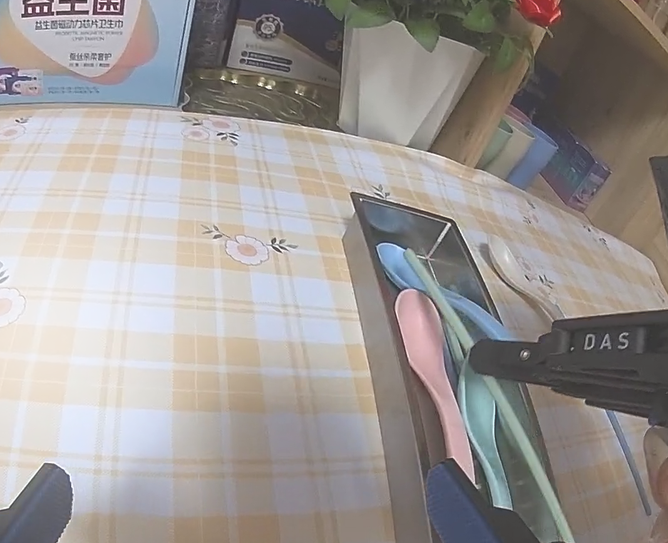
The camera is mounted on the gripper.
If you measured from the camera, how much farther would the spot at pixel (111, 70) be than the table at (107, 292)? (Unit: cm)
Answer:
20 cm
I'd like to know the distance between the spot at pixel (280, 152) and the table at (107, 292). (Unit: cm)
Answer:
25 cm
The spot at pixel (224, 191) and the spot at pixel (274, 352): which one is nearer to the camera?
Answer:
the spot at pixel (274, 352)
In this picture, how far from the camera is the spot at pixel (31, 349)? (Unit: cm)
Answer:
19 cm
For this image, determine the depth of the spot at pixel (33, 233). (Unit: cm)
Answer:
25 cm
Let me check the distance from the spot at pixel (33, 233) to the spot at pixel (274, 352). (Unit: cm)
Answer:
18 cm
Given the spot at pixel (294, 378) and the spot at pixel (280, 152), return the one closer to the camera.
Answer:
the spot at pixel (294, 378)
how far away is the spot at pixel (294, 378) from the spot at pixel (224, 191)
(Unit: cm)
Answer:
18 cm
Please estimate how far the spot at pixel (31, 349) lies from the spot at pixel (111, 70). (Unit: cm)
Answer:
38 cm
